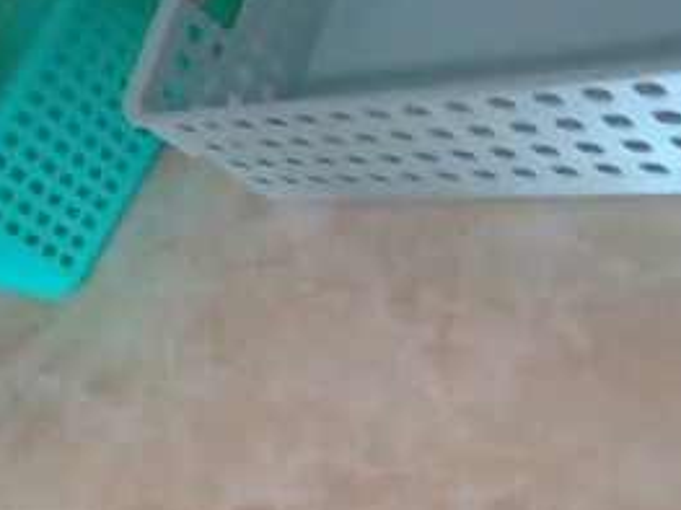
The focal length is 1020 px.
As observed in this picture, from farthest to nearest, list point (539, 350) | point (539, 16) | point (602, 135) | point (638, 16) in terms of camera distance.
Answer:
point (539, 16)
point (638, 16)
point (539, 350)
point (602, 135)

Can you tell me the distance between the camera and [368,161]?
37.4 cm

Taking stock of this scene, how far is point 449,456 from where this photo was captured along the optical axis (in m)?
0.347

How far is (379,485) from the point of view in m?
0.357

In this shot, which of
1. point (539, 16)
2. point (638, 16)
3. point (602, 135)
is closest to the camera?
point (602, 135)

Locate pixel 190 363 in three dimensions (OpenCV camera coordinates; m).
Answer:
(-0.064, 0.046, 0.434)

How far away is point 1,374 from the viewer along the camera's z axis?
0.504m

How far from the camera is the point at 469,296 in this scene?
1.217 ft

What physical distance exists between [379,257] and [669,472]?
5.50 inches

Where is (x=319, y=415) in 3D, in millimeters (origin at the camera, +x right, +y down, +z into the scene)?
(-8, 60, 384)

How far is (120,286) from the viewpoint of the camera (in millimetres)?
483

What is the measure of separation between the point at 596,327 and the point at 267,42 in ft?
0.653

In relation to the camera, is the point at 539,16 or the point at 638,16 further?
the point at 539,16

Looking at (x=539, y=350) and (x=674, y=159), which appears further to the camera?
(x=539, y=350)

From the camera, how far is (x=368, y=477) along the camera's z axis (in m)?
0.361

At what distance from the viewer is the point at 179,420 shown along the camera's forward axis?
1.388ft

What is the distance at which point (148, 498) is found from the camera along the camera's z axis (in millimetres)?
412

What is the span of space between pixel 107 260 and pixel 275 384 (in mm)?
137

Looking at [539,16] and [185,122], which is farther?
[539,16]

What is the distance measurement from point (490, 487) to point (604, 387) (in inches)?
1.91

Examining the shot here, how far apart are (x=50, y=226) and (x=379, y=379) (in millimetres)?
176

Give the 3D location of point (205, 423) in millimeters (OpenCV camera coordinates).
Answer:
(-55, 68, 414)

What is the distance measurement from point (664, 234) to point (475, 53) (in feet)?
0.389
